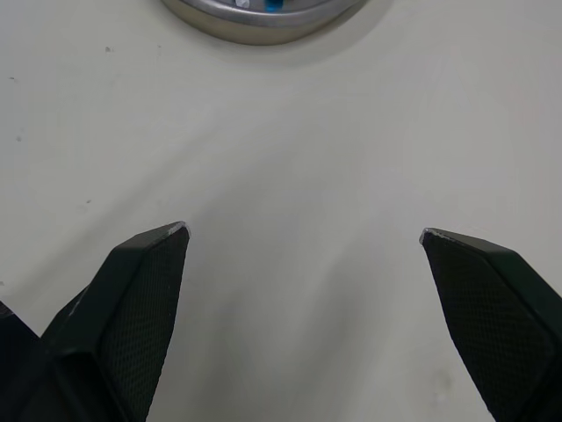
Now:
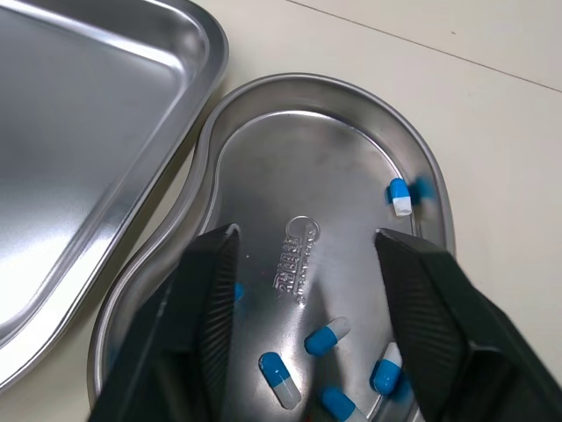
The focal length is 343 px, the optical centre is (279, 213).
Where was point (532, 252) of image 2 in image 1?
[456, 26]
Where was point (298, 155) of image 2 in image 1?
out of view
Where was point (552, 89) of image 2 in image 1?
out of view
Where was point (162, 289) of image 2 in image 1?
on the gripper
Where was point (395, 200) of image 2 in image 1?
out of view
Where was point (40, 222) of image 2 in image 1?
out of view
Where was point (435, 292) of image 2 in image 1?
on the gripper
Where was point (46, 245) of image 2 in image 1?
out of view
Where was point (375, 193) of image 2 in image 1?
out of view
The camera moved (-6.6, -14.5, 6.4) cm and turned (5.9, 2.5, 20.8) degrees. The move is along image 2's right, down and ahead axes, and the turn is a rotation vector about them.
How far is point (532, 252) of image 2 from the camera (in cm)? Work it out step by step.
Match in image 1: (456, 26)
Lens distortion: too large to triangulate
Estimated depth ≈ 16.3 cm
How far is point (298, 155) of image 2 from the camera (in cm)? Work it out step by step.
Match in image 1: out of view, so can't triangulate
Estimated depth ≈ 17.5 cm
